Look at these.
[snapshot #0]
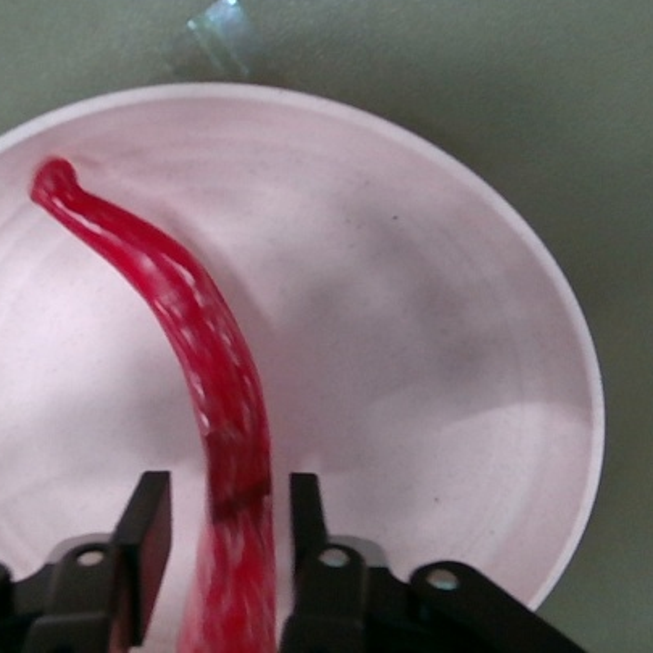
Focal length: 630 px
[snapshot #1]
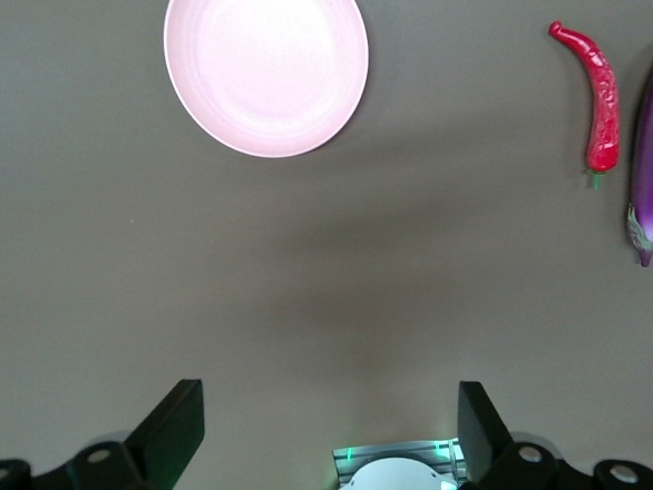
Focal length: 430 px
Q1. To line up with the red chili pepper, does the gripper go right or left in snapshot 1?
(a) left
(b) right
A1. b

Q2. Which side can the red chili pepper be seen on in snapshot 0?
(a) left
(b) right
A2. a

